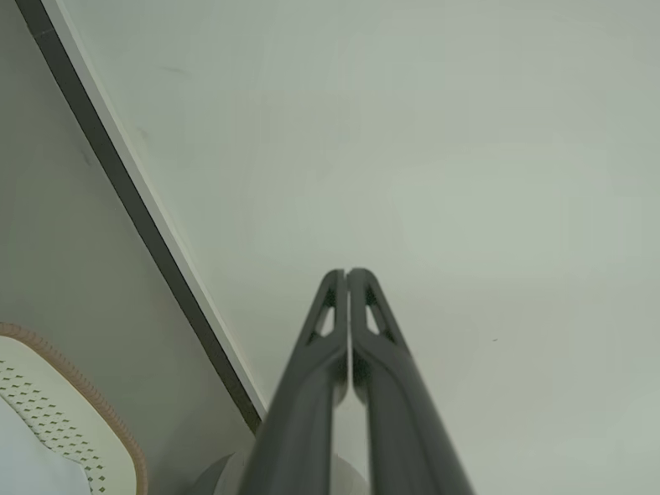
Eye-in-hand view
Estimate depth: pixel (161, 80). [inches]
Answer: Roughly 24.2 inches.
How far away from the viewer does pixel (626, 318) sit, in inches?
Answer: Roughly 28.4 inches.
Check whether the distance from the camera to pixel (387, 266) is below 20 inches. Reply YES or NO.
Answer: NO.
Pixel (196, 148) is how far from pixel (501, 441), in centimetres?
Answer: Roughly 89.5 centimetres.
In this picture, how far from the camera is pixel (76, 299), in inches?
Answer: Roughly 23.8 inches.
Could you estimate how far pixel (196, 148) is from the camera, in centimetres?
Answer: Roughly 66.3 centimetres.
